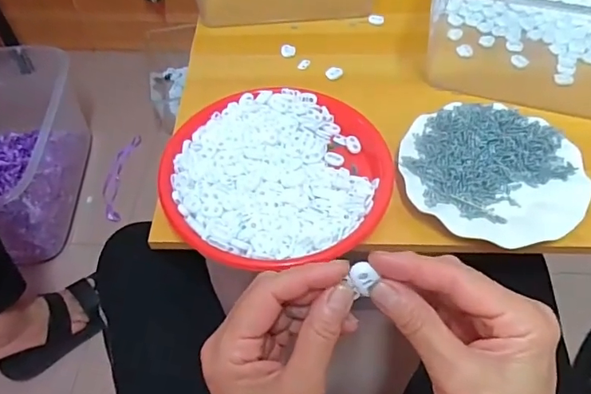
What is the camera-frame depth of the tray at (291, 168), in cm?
52.0
